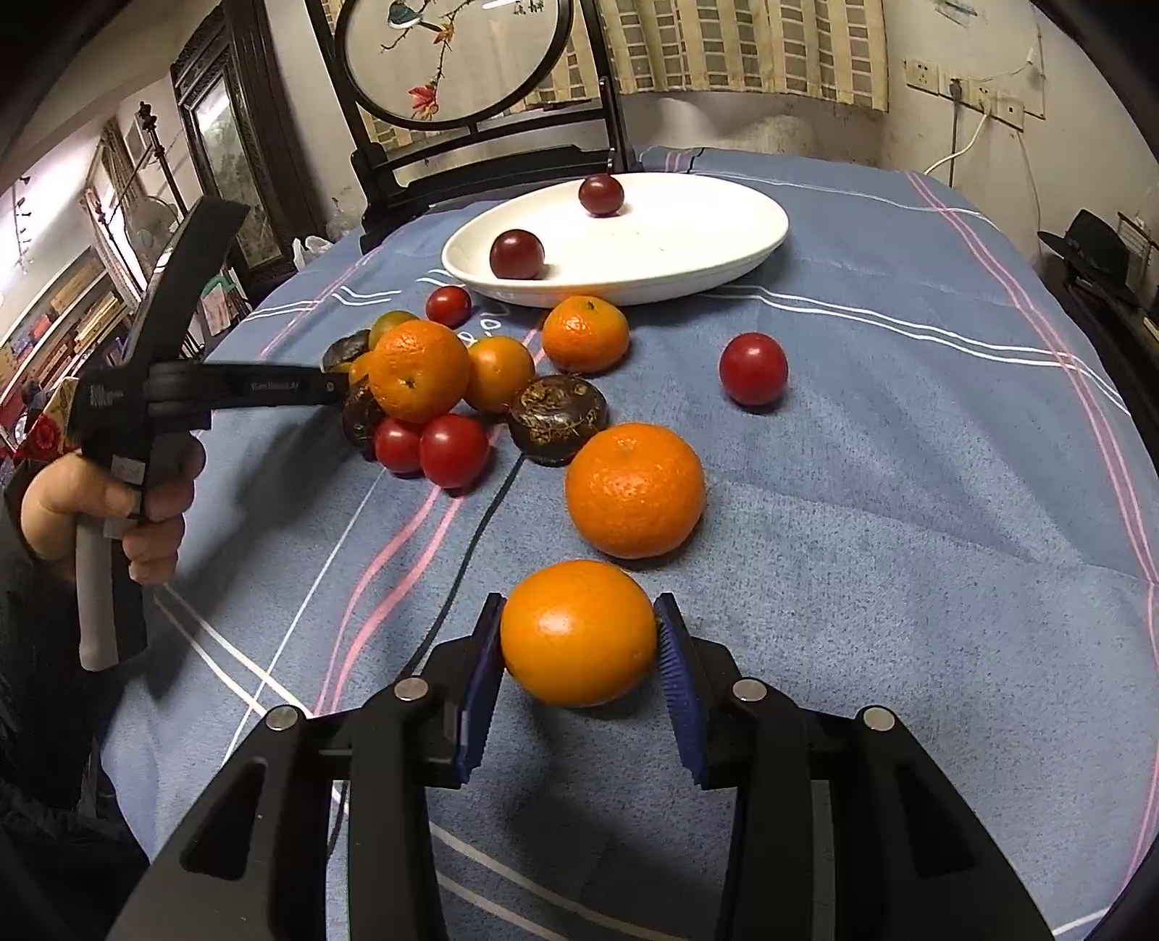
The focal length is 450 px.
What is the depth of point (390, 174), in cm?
47.6
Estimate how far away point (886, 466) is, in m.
0.15
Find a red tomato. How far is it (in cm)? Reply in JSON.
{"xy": [754, 367], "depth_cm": 16.8}
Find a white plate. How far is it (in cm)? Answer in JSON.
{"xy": [681, 233], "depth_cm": 30.4}
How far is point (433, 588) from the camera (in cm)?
15.9
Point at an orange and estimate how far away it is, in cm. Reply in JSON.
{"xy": [577, 628], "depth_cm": 9.3}
